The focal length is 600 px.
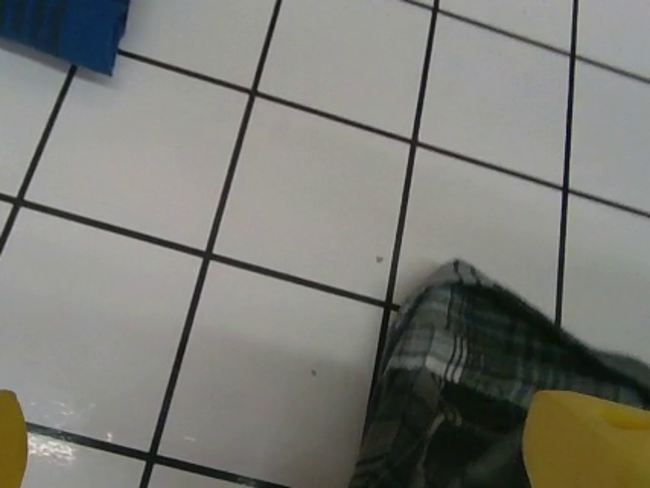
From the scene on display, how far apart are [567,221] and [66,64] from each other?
12.01 inches

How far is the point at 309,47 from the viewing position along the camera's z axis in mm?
358

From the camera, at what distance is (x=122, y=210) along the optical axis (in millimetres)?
302

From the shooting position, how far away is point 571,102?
401 mm

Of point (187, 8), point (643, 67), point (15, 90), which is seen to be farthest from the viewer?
point (643, 67)

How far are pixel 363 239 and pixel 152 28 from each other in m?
0.171

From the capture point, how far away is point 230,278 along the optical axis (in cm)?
30.9

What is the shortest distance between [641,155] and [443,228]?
0.507 ft

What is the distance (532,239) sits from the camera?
36.5 cm

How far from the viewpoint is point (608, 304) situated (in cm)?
36.7

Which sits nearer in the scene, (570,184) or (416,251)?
(416,251)

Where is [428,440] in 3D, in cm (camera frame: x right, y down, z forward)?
(4.8, 9.1, 29.3)

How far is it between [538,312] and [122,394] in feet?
0.698

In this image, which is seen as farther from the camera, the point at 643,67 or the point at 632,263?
the point at 643,67

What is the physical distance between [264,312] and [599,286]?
20.0 centimetres

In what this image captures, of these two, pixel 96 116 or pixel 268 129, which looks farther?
pixel 268 129

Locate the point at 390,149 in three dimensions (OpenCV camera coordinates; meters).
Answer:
(0.038, -0.056, 0.355)

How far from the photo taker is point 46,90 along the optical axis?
30.7 centimetres

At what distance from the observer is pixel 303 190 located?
13.11 inches

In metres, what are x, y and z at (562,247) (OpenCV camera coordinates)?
(0.139, 0.001, 0.370)

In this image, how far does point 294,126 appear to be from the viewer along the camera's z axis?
1.121ft

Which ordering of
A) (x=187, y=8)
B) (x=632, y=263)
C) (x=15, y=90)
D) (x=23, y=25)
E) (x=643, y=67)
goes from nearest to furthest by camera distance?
1. (x=23, y=25)
2. (x=15, y=90)
3. (x=187, y=8)
4. (x=632, y=263)
5. (x=643, y=67)

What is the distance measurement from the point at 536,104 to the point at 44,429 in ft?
1.112
